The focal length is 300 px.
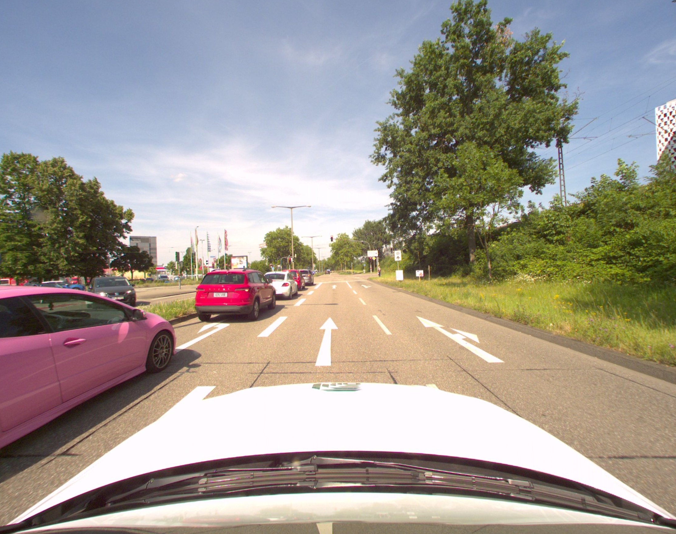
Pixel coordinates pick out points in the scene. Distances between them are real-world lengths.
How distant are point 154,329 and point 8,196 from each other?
66.4 metres

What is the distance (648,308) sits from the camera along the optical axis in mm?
7524

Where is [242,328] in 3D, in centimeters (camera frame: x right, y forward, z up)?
(-257, 788, -162)

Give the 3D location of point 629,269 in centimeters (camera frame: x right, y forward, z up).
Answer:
(1135, 1179, -12)

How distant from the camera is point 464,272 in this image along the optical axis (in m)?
25.7

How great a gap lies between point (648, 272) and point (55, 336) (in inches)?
539

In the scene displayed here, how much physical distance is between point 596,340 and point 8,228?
69.3 metres

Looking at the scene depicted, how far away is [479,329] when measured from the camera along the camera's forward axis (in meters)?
7.27

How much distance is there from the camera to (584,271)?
1257 centimetres

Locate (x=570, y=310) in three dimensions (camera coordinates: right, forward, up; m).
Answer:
(5.26, 6.80, -0.97)

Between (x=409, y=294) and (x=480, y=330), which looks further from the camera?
(x=409, y=294)

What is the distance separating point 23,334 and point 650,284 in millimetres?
14313

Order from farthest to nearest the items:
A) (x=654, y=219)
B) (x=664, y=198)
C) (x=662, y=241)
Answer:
(x=664, y=198) → (x=654, y=219) → (x=662, y=241)

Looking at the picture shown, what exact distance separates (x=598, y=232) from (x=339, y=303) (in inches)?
495

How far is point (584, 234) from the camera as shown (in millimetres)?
14893

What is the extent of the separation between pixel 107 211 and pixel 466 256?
65449 mm

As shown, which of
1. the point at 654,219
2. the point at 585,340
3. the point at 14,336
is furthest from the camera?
the point at 654,219

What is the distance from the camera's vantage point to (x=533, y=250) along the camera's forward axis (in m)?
18.7

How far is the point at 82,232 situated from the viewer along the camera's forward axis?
178 ft

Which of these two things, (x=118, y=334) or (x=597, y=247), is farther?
(x=597, y=247)

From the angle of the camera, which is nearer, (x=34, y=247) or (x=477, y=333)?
(x=477, y=333)

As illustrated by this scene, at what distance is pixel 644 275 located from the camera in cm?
1080

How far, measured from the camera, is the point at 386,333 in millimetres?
6965
